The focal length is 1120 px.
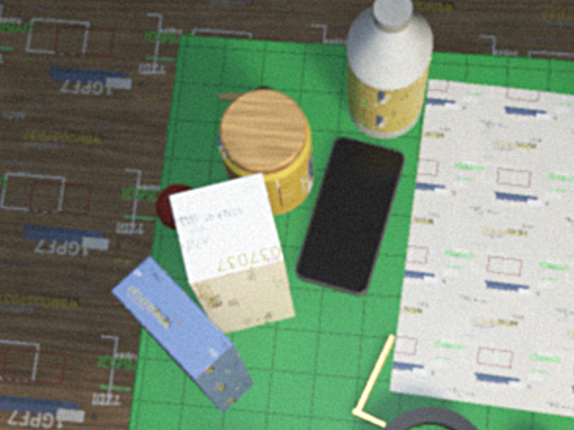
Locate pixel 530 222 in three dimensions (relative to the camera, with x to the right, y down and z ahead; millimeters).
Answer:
(220, 7, 1016)

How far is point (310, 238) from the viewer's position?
1.01m

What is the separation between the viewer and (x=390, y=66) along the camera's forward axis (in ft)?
3.00

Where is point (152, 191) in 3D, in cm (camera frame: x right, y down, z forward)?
(-20.7, -3.6, 172.3)

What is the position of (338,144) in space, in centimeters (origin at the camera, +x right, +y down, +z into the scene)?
(4.7, -6.5, 103.8)

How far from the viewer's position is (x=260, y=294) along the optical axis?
0.90m

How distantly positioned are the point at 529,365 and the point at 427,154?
214 millimetres

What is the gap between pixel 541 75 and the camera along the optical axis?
3.469ft

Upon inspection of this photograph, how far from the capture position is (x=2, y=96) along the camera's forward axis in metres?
1.78

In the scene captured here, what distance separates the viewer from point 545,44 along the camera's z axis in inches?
69.37

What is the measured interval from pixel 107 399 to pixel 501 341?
805 millimetres

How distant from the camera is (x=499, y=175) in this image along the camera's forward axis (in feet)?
3.38

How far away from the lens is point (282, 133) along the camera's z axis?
0.92 m

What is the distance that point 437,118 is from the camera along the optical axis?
3.444ft
